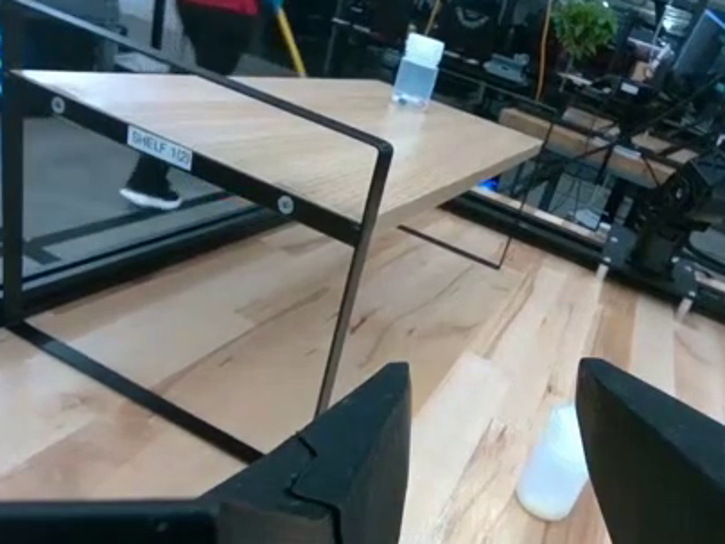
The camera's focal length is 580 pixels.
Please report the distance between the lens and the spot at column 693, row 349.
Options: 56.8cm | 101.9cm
56.8cm
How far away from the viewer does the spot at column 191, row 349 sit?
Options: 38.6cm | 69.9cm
38.6cm
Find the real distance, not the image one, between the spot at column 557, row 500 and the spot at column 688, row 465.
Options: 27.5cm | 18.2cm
27.5cm
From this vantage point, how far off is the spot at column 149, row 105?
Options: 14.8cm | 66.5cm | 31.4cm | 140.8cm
31.4cm
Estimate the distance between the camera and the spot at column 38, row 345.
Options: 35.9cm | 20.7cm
35.9cm
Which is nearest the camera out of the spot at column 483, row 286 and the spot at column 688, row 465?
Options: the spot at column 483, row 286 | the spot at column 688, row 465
the spot at column 688, row 465
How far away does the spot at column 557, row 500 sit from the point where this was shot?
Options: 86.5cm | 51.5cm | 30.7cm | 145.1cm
30.7cm
